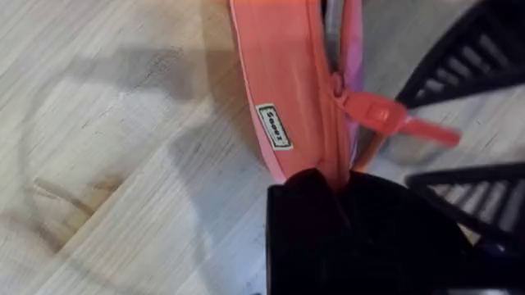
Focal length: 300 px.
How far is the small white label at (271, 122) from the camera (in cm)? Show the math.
Physical size ≈ 3.2 cm
Endpoints: (263, 104), (283, 149)
Size in pixels = √((283 − 263)² + (149 − 104)²) = 49 px
Distance from the camera = focal length × physical size ÷ size in pixels = 300 × 3.2 ÷ 49 = 19.6 cm
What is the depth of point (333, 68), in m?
0.175
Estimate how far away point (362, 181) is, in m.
0.167
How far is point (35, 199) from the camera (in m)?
0.215
